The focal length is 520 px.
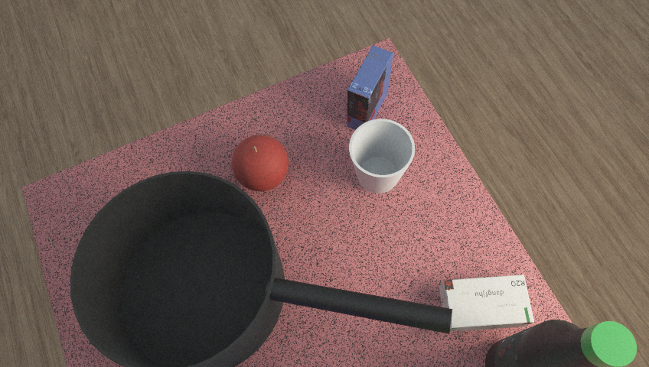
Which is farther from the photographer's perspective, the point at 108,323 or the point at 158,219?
the point at 158,219

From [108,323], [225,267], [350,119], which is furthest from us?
[350,119]

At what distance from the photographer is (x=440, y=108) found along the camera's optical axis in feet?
5.15

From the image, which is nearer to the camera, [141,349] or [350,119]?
[141,349]

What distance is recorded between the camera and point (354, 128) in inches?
26.93

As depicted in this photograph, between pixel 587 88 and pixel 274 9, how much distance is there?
101.6cm

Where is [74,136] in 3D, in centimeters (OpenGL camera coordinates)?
(-75.3, 14.2, -157.7)

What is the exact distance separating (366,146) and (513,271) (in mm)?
226

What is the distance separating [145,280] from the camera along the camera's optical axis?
616 mm

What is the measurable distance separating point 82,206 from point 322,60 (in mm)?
1120

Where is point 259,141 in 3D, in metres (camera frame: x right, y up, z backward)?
(-0.076, 0.049, -0.617)

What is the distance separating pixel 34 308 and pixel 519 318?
1.29 m

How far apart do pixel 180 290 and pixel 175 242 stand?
59mm

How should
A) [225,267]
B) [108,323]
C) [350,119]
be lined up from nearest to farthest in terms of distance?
[108,323]
[225,267]
[350,119]

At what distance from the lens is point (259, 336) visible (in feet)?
1.77

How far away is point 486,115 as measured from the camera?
1.56 meters

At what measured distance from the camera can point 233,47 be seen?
5.529 feet

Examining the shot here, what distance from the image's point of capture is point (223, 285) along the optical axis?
0.61 metres

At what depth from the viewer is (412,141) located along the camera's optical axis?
0.60 meters

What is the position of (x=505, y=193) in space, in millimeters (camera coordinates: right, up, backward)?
(504, -29, -1457)

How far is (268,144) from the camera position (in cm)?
61.7

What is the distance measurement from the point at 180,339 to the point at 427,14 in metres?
1.43
